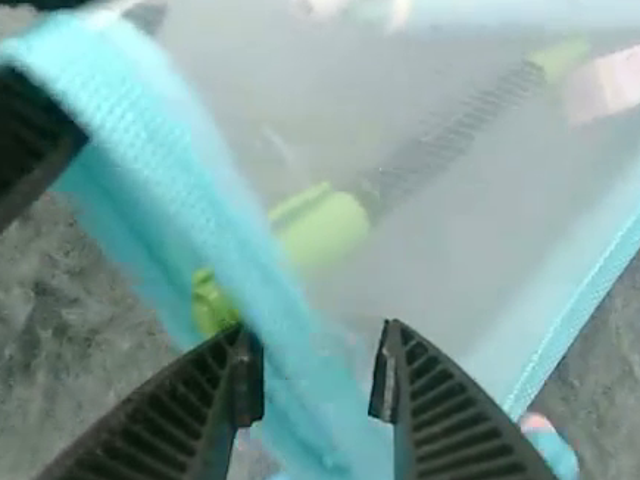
Q1. What's the depth of the light blue pen near [530, 6] in this frame?
A1. about 0.201 metres

Q2. I need the actual distance from the light blue pen near [530, 6] to pixel [458, 454], not the on-screen one.
A2. about 0.153 metres

Q3. Depth estimate for pixel [458, 454], please.
A3. about 0.095 metres

Q4. How far off is pixel [97, 373] from whoever took this picture?
A4. about 0.192 metres

Q5. How far is pixel [545, 58] from me, looking through this camera?
A5. about 0.205 metres

